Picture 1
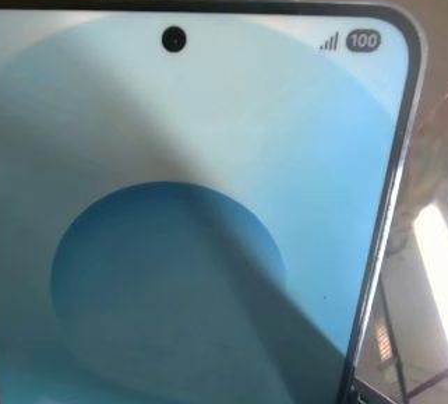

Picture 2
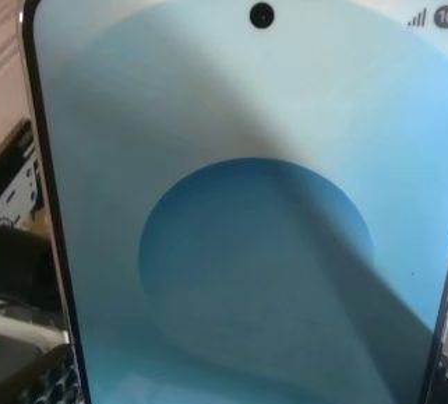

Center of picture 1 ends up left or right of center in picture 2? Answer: right
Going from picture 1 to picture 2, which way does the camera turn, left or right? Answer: left
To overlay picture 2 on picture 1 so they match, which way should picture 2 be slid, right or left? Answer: left
